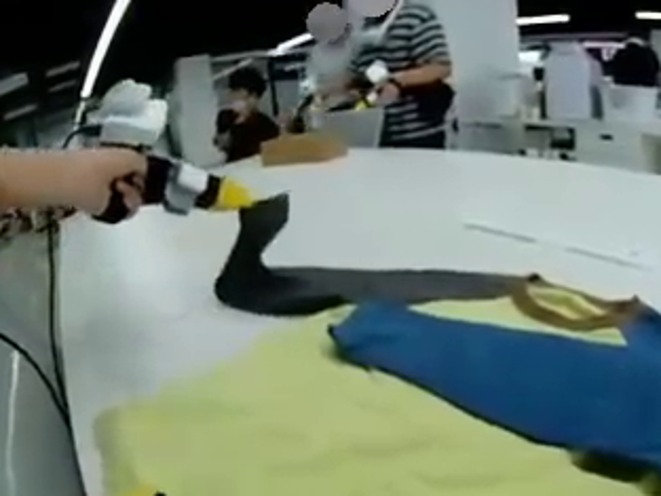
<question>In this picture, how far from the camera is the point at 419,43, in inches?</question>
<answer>about 61.9 in</answer>
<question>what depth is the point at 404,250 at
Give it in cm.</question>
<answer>about 59.0 cm</answer>
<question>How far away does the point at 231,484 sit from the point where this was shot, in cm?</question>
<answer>about 24.4 cm</answer>
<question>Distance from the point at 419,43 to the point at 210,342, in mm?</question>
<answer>about 1508 mm</answer>
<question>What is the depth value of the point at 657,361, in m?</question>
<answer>about 0.259 m</answer>
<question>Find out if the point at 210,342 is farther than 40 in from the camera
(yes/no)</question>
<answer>no</answer>
